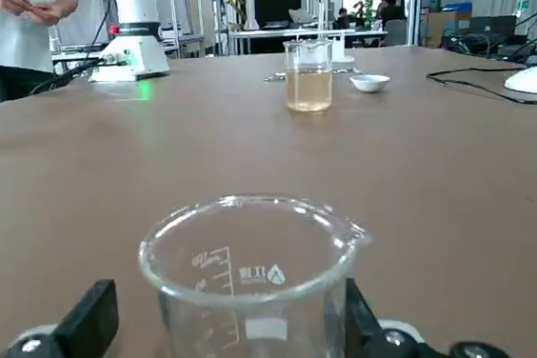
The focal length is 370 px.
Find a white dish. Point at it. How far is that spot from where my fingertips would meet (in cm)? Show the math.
Where the fingertips would meet: pixel (228, 280), depth ≈ 15.6 cm
White dish: pixel (368, 83), depth ≈ 64.4 cm
Forward = object depth − fingertip depth = 64.4 − 15.6 = 48.8 cm
Right of the fingertips ≈ 21.9 cm
Down from the fingertips ≈ -17.3 cm
Total distance = √(forward² + right² + down²) = √(48.8² + 21.9² + (-17.3)²) = 56.2 cm
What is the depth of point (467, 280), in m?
0.186
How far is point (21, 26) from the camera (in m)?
1.192
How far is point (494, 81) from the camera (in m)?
0.715
